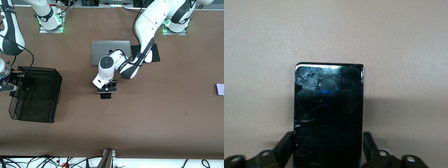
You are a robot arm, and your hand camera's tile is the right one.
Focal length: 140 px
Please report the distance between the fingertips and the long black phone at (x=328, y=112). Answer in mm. 52 mm.
